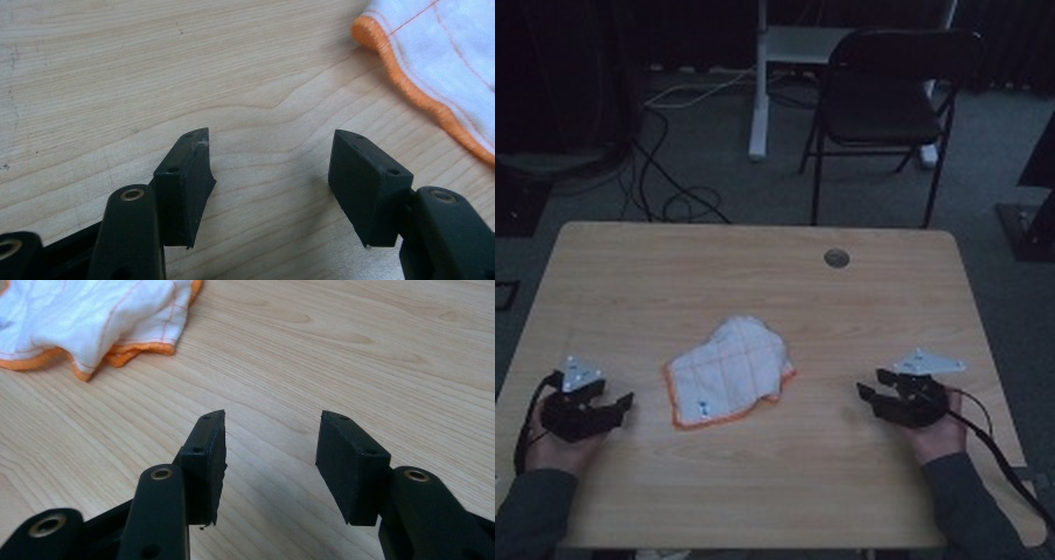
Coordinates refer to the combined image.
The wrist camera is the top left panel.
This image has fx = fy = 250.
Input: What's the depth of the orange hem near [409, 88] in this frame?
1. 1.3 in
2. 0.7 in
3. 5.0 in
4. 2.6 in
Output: 3. 5.0 in
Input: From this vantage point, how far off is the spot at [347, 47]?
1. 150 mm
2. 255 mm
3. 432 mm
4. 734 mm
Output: 1. 150 mm
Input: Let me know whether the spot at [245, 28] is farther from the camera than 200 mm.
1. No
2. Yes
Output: 1. No
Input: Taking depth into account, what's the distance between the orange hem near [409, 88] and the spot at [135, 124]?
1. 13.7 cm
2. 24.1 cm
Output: 1. 13.7 cm
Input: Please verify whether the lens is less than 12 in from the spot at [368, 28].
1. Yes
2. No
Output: 1. Yes
